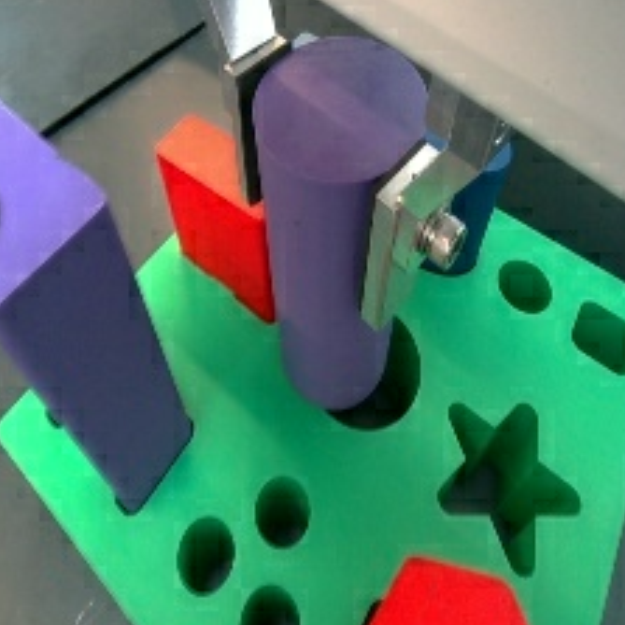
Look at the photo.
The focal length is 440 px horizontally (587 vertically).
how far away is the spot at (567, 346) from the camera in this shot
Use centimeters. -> 20.9 cm
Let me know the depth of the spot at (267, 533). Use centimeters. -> 20.1 cm
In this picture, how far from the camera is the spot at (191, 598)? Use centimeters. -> 15.7 cm
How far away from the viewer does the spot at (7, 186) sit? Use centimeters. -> 11.0 cm
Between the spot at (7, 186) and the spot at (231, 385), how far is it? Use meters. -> 0.109 m
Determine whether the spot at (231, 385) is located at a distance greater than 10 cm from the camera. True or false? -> true
